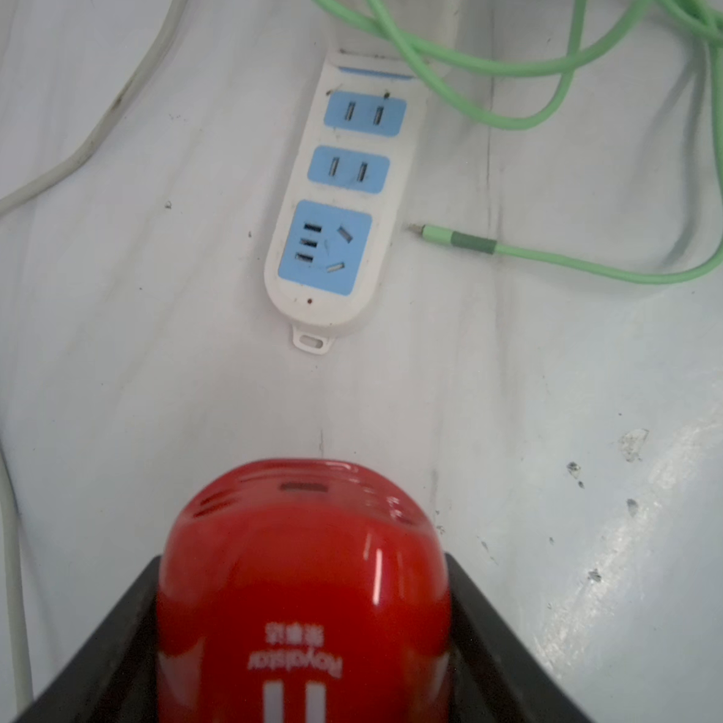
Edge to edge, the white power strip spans 4.9 cm.
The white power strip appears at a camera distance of 17.4 cm.
